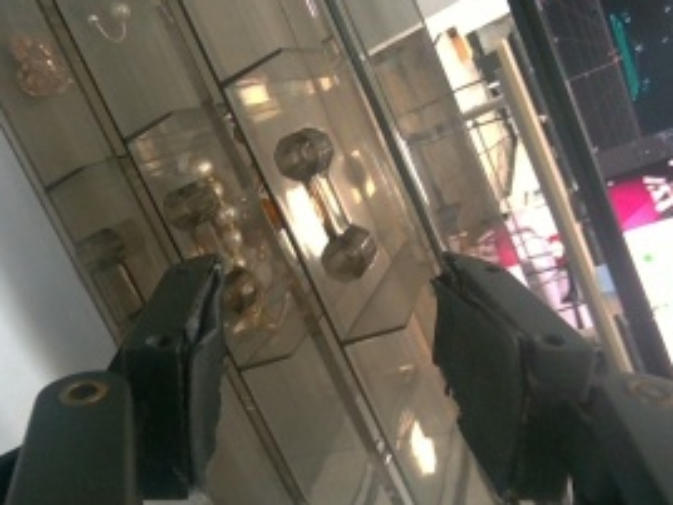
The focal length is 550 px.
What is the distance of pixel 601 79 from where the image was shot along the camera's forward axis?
1454mm

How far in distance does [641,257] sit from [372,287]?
1595mm

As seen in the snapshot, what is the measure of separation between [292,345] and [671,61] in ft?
5.221

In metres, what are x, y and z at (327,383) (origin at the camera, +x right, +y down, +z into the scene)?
(-0.003, 0.036, 0.148)

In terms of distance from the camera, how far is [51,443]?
0.055 m

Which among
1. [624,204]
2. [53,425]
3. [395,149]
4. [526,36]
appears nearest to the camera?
[53,425]

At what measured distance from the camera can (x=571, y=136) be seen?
3.345ft

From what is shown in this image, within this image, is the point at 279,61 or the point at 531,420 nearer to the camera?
the point at 531,420

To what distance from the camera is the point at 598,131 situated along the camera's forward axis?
149.5cm

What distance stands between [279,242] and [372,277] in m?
0.025

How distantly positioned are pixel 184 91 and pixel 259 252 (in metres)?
0.044

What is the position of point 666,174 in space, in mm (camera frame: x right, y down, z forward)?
(846, -200, 1490)

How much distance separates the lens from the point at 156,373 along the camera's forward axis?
0.234 ft

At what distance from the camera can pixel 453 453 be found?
134mm

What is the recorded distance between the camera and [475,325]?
0.088 metres

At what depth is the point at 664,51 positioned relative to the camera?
1413 mm

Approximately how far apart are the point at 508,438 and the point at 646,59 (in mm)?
1614

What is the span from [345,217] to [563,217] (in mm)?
1257

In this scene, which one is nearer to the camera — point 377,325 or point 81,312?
point 377,325

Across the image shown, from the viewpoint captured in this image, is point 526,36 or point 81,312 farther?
point 526,36

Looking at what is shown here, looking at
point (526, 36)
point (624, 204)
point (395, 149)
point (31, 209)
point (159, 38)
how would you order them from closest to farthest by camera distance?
point (395, 149)
point (159, 38)
point (31, 209)
point (526, 36)
point (624, 204)

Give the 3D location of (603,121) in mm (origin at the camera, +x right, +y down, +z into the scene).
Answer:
(688, -337, 1487)

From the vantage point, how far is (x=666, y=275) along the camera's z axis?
1504 mm
